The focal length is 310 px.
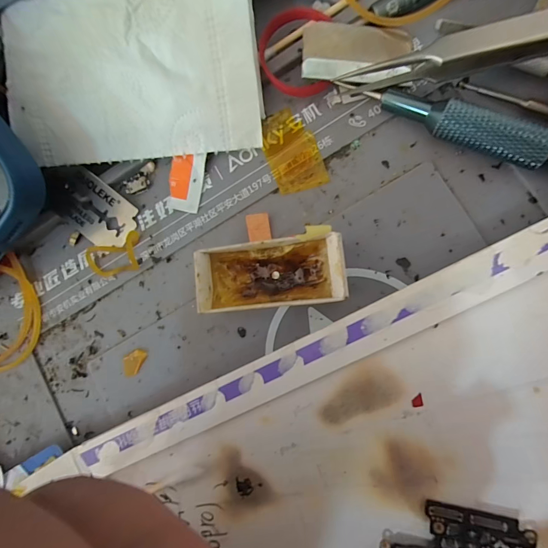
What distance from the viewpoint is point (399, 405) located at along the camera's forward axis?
9.6 centimetres

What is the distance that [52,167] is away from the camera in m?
0.119

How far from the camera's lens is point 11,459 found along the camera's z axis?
12.6 cm

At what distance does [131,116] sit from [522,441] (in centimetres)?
16.6

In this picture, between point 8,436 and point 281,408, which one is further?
point 8,436

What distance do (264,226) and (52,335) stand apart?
10.0 centimetres

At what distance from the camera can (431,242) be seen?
0.107 metres

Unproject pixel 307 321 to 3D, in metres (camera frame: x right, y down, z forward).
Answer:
(0.012, 0.017, 0.112)

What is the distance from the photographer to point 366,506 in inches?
3.87

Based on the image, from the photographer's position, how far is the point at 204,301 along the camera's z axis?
0.101 metres

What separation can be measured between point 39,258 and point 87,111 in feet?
0.210

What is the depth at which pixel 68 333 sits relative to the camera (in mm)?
128

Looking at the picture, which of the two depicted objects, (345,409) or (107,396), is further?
(107,396)

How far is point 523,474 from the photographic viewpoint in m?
0.092

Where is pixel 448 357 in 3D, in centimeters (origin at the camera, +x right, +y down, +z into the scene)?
(5.3, 2.6, 9.4)

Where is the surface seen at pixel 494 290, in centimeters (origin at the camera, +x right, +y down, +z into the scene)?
(6.4, 0.5, 9.0)

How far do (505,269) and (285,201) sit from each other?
73mm

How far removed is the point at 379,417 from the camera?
97 mm

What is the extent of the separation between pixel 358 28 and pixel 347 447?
0.460 feet

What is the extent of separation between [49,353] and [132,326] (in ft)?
0.127
